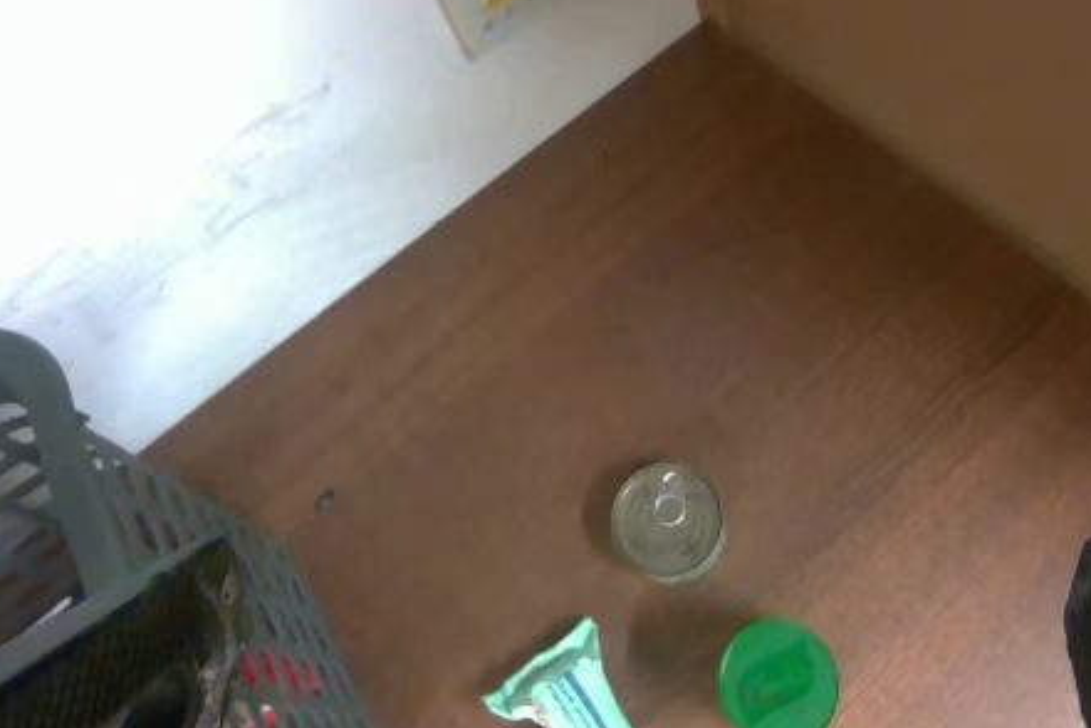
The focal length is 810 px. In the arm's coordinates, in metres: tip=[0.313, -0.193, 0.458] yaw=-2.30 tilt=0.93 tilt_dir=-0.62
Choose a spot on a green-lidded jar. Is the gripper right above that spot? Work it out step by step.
Green-lidded jar: pixel (778, 667)
Going straight down, the gripper lands at: (764, 687)
Error right in the picture ≈ 0.008 m
Error up in the picture ≈ 0.009 m
Picture right, in the arm's axes = (cos(yaw), sin(yaw)) = (cos(-2.30), sin(-2.30)) = (-0.666, -0.746)
Picture up, in the arm's axes = (-sin(yaw), cos(yaw)) = (0.746, -0.666)
Move = error right * picture right + error up * picture up = 0.008 * (-0.666, -0.746) + 0.009 * (0.746, -0.666) = (0.001, -0.012) m
Goal = tip + move = (0.313, -0.193) + (0.001, -0.012) = (0.314, -0.205) m
Distance to move = sqrt(0.001^2 + (-0.012)^2) = 0.012 m
Lined up (within 0.02 m)? 0.012 < 0.02, so yes
